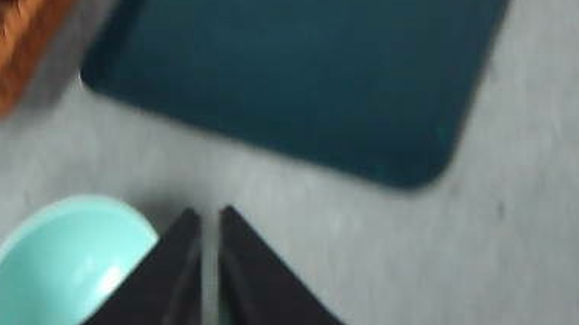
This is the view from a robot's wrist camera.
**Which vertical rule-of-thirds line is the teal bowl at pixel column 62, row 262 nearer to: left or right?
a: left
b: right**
a

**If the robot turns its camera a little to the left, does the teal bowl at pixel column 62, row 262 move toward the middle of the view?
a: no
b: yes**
b

